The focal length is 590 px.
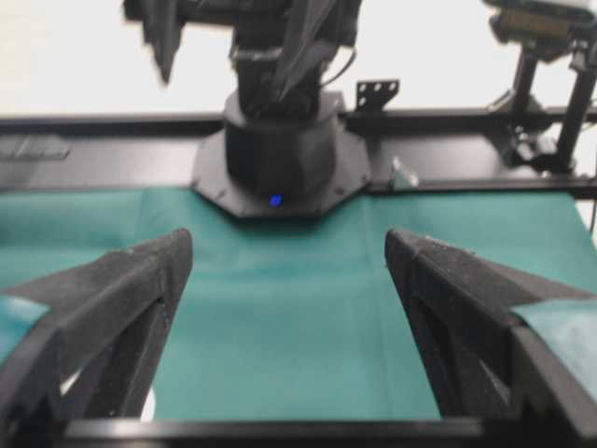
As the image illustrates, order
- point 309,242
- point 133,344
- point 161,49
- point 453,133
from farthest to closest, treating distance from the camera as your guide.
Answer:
point 453,133
point 309,242
point 161,49
point 133,344

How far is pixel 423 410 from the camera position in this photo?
454mm

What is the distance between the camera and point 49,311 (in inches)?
3.94

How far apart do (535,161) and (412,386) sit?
39.2cm

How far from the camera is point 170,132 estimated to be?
811 millimetres

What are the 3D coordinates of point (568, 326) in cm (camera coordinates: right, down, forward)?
(4.3, 1.6, 9.1)

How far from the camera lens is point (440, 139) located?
781 mm

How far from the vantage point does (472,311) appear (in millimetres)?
110

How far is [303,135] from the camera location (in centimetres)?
61.9

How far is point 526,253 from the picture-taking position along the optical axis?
59.5 centimetres

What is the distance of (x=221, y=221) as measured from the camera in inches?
25.16

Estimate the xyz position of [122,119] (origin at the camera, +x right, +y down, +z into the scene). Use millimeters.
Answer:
(-229, -139, 814)

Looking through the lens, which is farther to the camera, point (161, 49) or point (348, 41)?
point (348, 41)

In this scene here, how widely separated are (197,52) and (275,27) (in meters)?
0.825

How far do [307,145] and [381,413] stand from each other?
0.955ft

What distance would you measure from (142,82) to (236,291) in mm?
645

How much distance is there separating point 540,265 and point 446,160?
0.679ft

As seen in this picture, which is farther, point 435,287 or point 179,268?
point 179,268

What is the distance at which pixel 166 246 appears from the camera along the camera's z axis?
14.3 centimetres

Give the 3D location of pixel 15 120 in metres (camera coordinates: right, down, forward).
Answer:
(-0.381, -0.138, 0.821)

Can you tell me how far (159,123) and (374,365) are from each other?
476 millimetres

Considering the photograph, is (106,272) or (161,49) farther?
(161,49)

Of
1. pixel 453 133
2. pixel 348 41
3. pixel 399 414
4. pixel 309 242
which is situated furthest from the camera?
pixel 453 133
